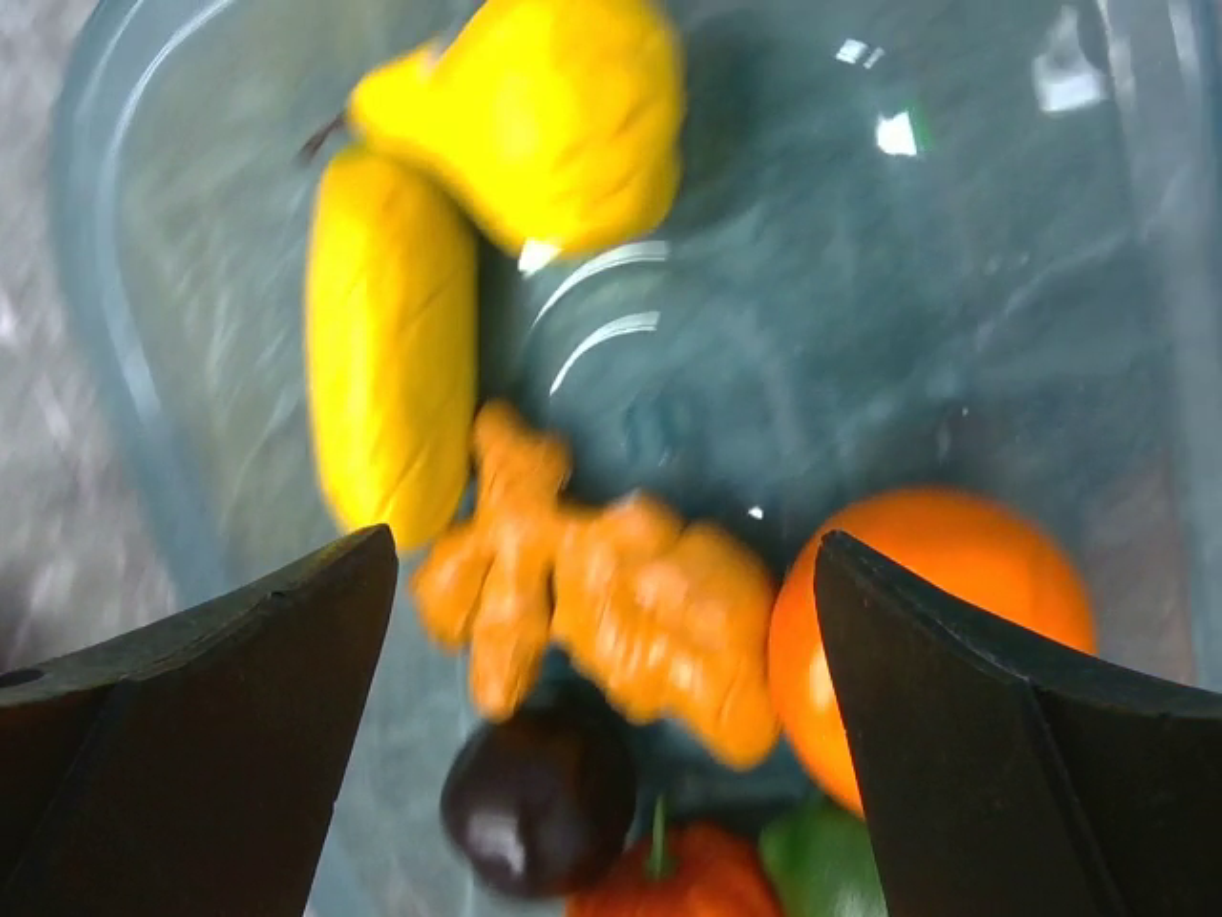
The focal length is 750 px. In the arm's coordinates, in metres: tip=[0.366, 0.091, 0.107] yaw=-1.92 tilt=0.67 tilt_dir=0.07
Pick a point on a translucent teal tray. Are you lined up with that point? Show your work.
Translucent teal tray: at (930, 266)
Going straight down, the gripper lands at: (703, 436)
Error right in the image ≈ 0.062 m
Error up in the image ≈ 0.052 m
Image right, in the arm's axes = (cos(yaw), sin(yaw)) = (cos(-1.92), sin(-1.92)) = (-0.342, -0.940)
Image up, in the arm's axes = (-sin(yaw), cos(yaw)) = (0.940, -0.342)
Move = error right × image right + error up × image up = 0.062 × (-0.342, -0.940) + 0.052 × (0.940, -0.342) = (0.028, -0.076) m
Goal = tip + move = (0.366, 0.091) + (0.028, -0.076) = (0.394, 0.015) m
Length of the move = √(0.028² + (-0.076)²) = 0.081 m
Lined up (within 0.02 m)? 0.081 ≥ 0.02, so no
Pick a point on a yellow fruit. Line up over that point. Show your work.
Yellow fruit: at (392, 247)
Going straight down, the gripper lands at: (703, 436)
Error right in the image ≈ -0.078 m
Error up in the image ≈ 0.058 m
Image right, in the arm's axes = (cos(yaw), sin(yaw)) = (cos(-1.92), sin(-1.92)) = (-0.342, -0.940)
Image up, in the arm's axes = (-sin(yaw), cos(yaw)) = (0.940, -0.342)
Move = error right × image right + error up × image up = -0.078 × (-0.342, -0.940) + 0.058 × (0.940, -0.342) = (0.081, 0.053) m
Goal = tip + move = (0.366, 0.091) + (0.081, 0.053) = (0.447, 0.144) m
Length of the move = √(0.081² + 0.053²) = 0.097 m
Already lined up (within 0.02 m)? 0.097 ≥ 0.02, so no
